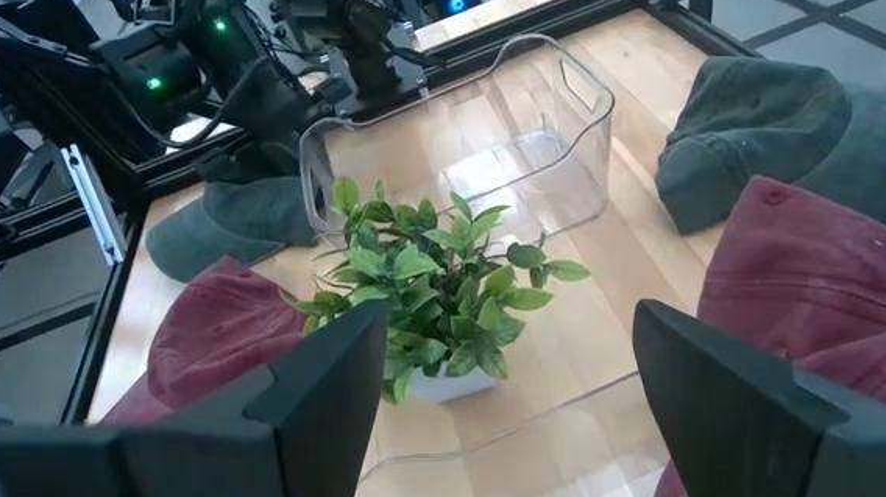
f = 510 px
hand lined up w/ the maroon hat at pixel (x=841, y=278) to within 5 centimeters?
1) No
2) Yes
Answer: 1) No
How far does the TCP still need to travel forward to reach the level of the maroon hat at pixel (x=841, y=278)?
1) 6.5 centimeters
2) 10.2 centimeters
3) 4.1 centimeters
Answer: 1) 6.5 centimeters
